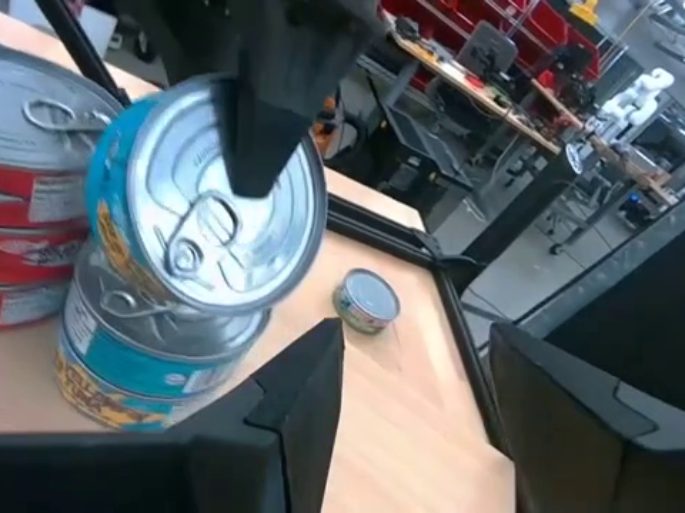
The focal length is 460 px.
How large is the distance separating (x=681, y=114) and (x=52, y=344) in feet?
16.140

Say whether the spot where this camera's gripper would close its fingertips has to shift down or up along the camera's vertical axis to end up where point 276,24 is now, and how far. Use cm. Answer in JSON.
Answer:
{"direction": "up", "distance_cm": 9.3}

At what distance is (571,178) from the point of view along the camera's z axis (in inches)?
70.86

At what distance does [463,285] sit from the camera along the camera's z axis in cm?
81.0

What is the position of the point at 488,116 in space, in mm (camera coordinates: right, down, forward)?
(1079, -1033, 3314)

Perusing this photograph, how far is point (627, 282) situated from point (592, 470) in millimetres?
1452

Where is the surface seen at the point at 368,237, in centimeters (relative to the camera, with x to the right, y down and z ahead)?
(4.4, -3.1, 73.5)

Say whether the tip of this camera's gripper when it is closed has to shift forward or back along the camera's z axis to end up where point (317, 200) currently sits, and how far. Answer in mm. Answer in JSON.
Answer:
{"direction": "forward", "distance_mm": 82}

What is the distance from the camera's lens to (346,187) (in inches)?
32.12

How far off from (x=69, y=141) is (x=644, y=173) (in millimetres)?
3981

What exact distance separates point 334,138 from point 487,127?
1.747m

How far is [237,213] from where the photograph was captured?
16.9cm

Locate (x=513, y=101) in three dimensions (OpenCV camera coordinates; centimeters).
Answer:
(125.4, -113.7, 329.4)

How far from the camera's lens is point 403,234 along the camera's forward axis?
791mm

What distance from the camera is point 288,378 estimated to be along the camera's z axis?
73 mm

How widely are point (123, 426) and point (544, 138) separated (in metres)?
3.470

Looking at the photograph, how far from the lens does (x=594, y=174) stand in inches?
140.76

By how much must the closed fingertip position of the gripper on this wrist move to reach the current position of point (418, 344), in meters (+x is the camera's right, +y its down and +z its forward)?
(0.089, 0.102, 0.524)

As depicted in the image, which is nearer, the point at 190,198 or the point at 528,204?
the point at 190,198

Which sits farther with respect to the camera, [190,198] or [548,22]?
[548,22]

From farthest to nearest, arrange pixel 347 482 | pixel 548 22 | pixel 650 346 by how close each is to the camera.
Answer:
pixel 548 22 → pixel 650 346 → pixel 347 482

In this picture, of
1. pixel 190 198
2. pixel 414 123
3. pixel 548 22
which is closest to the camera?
pixel 190 198

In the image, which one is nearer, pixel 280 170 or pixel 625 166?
pixel 280 170

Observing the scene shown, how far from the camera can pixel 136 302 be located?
0.179 meters

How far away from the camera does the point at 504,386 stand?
3.51 inches

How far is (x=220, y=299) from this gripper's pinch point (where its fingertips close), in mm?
82

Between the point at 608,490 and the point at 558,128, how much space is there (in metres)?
3.872
